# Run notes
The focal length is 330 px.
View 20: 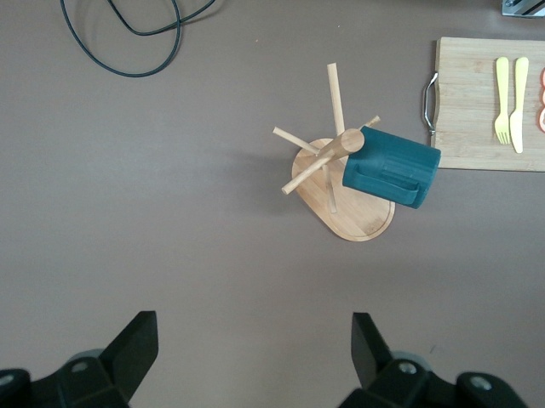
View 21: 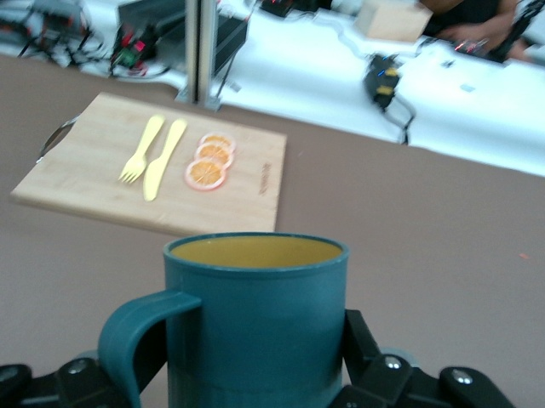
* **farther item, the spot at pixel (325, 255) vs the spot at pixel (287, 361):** the spot at pixel (325, 255)
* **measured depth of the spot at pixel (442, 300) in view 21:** 44.1 centimetres
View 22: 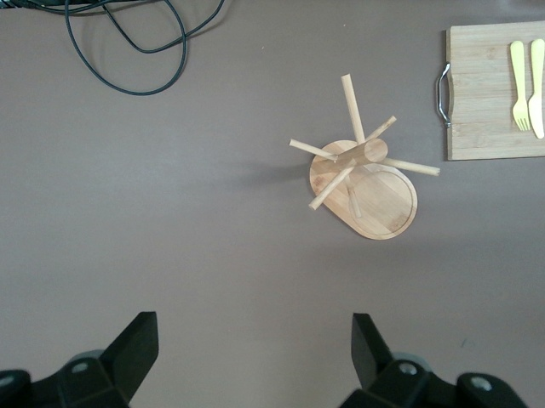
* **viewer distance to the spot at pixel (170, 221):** 63.2 centimetres
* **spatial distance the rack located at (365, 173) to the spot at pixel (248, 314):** 35.1 centimetres
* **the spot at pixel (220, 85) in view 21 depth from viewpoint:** 69.6 centimetres
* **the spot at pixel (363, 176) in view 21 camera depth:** 57.6 centimetres
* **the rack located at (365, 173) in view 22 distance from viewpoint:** 61.3 centimetres
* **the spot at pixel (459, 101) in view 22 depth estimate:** 59.4 centimetres
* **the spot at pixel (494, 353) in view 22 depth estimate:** 64.2 centimetres
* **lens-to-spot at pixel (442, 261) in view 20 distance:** 63.8 centimetres
